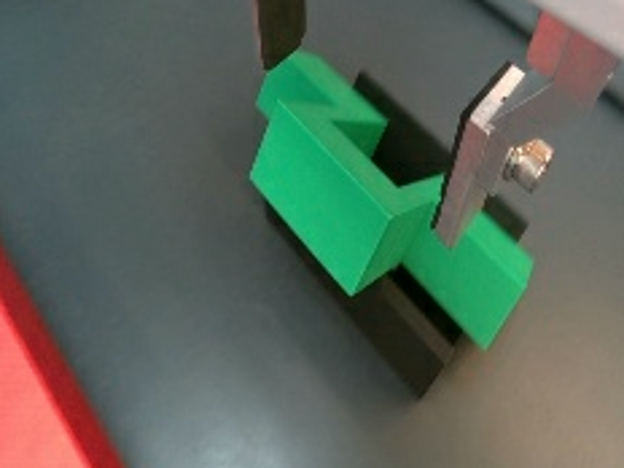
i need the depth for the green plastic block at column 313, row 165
16.9 cm.
